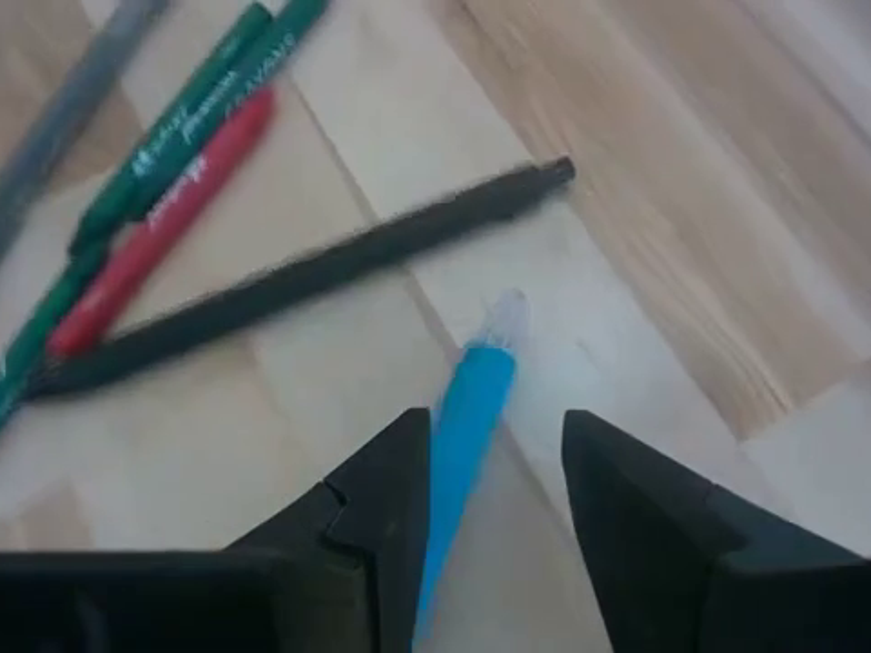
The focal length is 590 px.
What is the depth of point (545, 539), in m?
0.129
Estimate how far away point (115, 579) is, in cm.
3.5
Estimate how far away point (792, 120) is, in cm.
15.5
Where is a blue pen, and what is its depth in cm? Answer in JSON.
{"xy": [456, 441], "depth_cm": 12.6}
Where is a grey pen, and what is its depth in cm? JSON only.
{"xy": [6, 196], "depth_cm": 15.9}
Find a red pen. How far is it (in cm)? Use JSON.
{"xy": [160, 222], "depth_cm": 15.1}
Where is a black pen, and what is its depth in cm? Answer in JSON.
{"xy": [305, 274], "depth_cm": 14.4}
